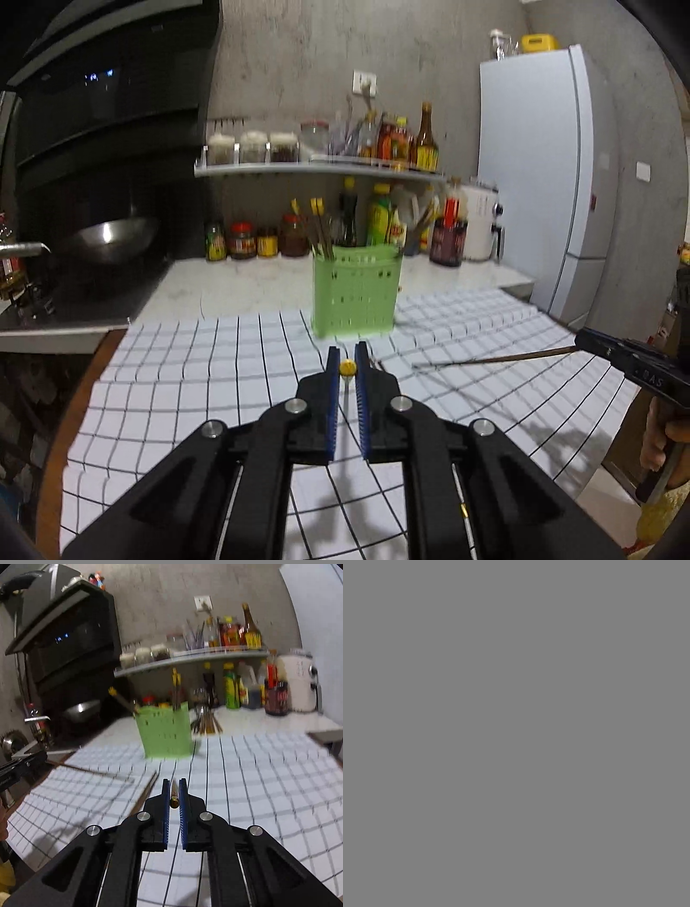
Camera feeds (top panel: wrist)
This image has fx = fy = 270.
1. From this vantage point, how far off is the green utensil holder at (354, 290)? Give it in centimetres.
The green utensil holder at (354, 290) sits about 40.2cm away.
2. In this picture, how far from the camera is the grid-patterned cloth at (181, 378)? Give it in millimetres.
I'd estimate 292mm.
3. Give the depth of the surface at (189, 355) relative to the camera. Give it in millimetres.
I'd say 343mm.
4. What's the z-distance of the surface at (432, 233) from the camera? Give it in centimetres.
That's 89.0cm.
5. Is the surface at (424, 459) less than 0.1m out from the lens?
Yes
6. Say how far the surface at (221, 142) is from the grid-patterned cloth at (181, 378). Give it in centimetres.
I'd say 60.3cm.
